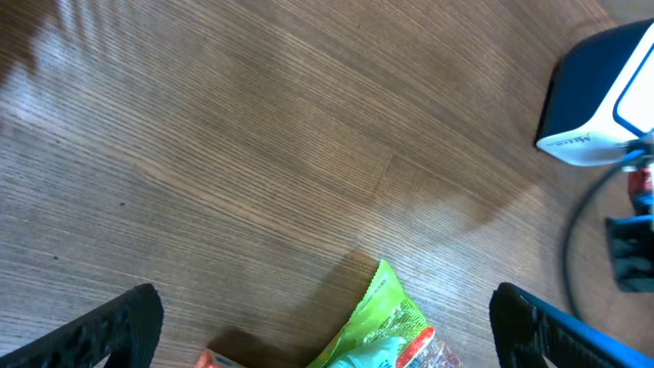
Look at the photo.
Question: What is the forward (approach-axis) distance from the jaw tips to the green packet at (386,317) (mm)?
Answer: 119 millimetres or so.

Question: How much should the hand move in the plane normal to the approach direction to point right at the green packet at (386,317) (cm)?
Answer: In the gripper's own frame, pointing the fingers straight at the green packet at (386,317) calls for a shift of 4.8 centimetres to the right and 13.8 centimetres down.

